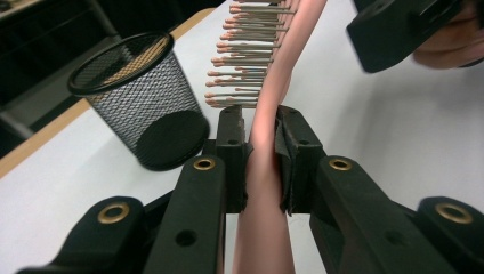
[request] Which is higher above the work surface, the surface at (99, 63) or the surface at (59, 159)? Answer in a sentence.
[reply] The surface at (99, 63) is higher.
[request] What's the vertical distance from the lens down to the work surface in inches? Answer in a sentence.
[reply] It's 6.5 in up.
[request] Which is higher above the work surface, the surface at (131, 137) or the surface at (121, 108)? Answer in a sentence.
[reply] It's the surface at (121, 108).
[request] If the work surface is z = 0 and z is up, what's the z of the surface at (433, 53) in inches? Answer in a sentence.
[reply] Its height is 1.9 in.
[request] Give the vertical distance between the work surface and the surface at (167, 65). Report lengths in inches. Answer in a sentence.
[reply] Its height is 3.4 in.
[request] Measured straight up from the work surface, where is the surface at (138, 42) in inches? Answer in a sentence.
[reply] Its height is 3.8 in.
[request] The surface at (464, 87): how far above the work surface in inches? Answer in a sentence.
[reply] It's 0.0 in up.
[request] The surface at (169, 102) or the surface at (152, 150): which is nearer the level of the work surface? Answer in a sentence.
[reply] It's the surface at (152, 150).
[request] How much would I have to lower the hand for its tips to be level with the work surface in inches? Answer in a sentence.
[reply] The drop is 3.4 in.
